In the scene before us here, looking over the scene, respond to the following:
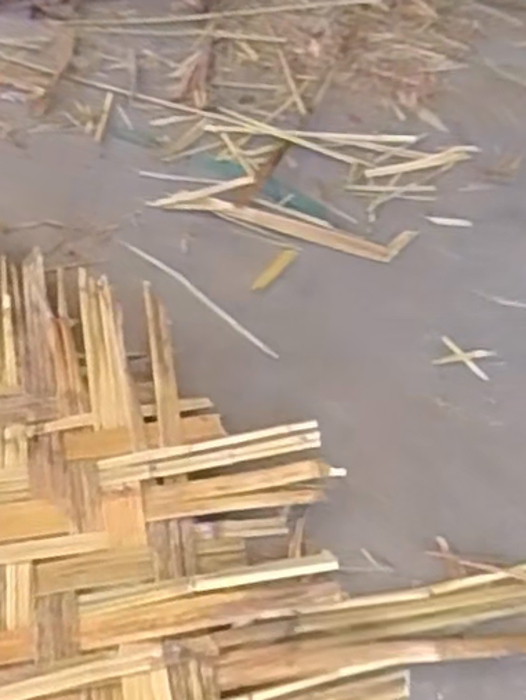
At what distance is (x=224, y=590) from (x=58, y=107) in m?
0.724

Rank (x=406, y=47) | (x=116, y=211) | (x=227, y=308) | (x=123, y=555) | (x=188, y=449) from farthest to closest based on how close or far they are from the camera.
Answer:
(x=406, y=47), (x=116, y=211), (x=227, y=308), (x=188, y=449), (x=123, y=555)

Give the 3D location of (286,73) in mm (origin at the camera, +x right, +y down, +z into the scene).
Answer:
(32, -373, 1138)

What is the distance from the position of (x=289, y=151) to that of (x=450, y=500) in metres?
0.503

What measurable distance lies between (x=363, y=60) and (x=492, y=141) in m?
0.242

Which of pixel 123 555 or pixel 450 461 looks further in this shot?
pixel 450 461

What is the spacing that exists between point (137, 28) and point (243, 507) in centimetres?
89.1

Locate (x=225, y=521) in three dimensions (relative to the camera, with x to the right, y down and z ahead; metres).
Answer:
(-0.025, 0.117, 0.591)

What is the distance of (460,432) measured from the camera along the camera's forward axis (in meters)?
0.658

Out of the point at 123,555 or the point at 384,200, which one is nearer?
the point at 123,555

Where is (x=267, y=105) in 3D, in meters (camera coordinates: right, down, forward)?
(0.005, -0.312, 1.077)

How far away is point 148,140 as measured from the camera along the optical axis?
1012mm

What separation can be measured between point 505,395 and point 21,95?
0.743 meters

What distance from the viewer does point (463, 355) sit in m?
0.721

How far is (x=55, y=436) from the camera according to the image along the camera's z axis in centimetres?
63.5

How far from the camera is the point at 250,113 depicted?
3.442 feet

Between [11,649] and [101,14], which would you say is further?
[101,14]

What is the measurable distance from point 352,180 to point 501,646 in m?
0.556

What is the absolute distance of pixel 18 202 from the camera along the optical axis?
89.8 cm

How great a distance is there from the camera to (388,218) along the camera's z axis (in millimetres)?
877

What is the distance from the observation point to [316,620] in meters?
0.535

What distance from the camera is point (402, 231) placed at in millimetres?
855

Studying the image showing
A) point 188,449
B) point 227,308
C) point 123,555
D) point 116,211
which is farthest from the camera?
point 116,211
